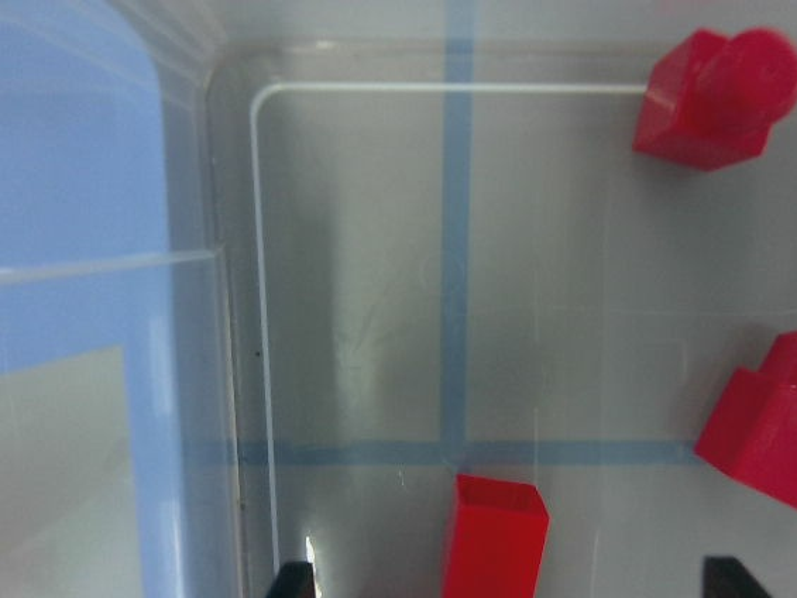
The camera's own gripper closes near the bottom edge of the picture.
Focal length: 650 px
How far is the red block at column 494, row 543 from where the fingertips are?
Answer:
94 mm
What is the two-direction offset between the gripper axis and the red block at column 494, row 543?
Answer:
2 mm right, then 31 mm down
